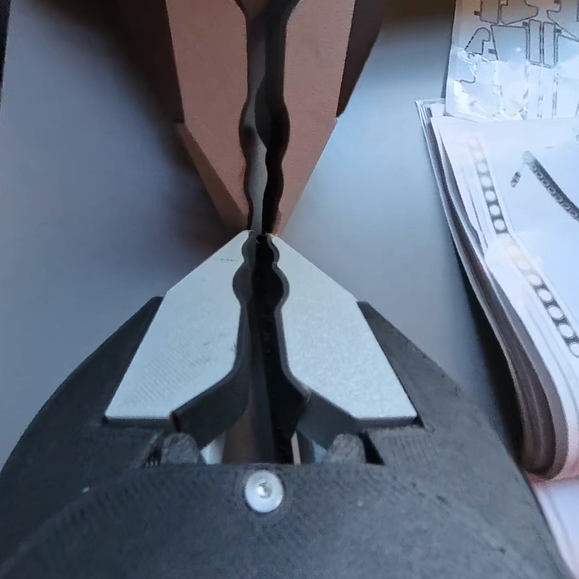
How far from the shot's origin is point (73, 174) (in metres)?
0.154

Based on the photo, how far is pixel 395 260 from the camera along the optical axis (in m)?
0.170

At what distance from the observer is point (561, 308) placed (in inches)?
6.00

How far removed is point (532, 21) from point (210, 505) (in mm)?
299

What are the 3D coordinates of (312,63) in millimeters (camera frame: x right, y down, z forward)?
(8, -82, 112)

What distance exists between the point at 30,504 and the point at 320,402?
0.052 metres

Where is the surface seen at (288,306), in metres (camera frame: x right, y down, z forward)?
(-0.001, 0.004, 0.094)

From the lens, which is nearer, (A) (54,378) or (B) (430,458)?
(B) (430,458)

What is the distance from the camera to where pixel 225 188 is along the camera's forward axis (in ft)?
0.414

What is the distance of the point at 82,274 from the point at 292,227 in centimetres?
10.7

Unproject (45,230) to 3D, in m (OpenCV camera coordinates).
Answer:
(-0.122, -0.030, 0.148)

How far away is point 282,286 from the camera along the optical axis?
0.103 m

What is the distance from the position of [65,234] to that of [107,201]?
2.6cm

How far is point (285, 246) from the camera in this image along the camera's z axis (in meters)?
0.122

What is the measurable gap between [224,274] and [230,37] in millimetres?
77

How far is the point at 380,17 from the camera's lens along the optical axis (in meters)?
0.112

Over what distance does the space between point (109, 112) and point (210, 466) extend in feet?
0.610

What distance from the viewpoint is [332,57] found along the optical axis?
0.113 m

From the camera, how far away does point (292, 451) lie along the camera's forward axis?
0.494ft
